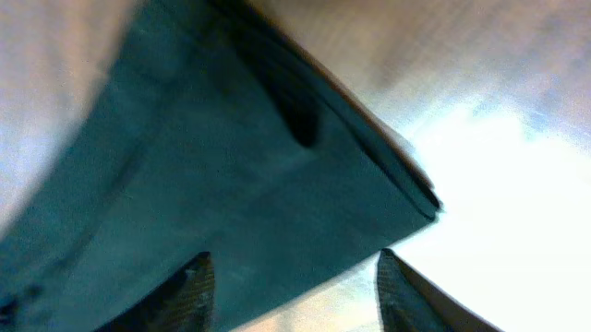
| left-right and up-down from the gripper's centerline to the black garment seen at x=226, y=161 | left by 39 mm, then up by 0 mm |
